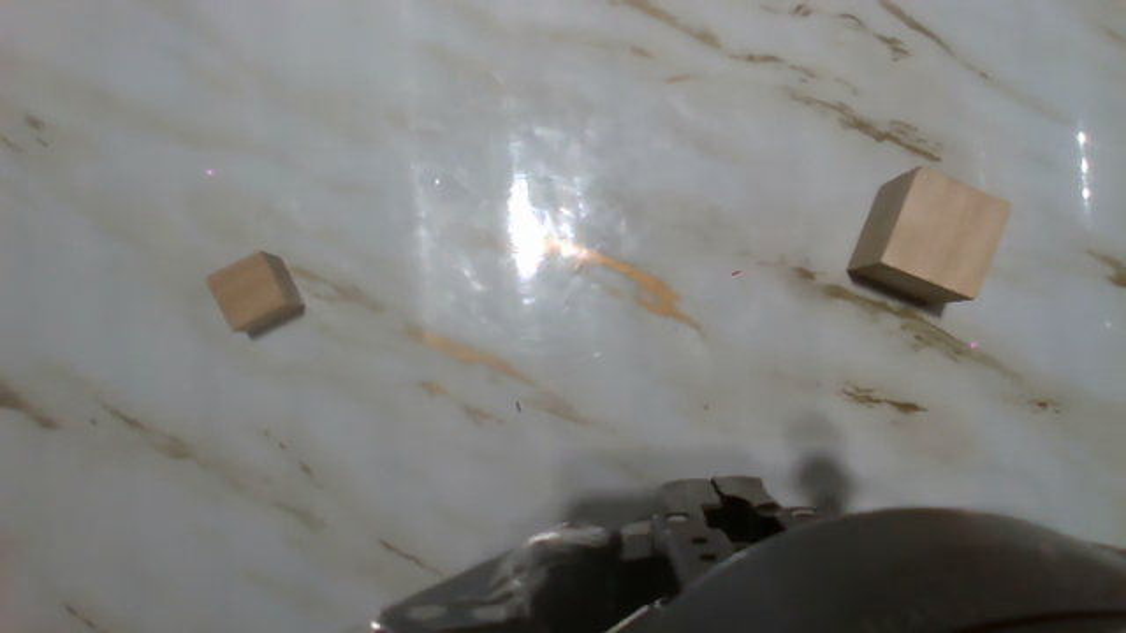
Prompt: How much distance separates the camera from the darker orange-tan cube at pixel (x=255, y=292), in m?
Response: 0.391 meters

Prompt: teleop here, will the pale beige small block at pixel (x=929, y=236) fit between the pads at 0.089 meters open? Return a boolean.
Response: True

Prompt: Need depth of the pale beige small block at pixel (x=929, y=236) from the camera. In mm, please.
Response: 381 millimeters

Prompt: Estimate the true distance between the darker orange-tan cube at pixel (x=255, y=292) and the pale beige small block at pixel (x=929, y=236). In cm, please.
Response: 32.6 centimeters

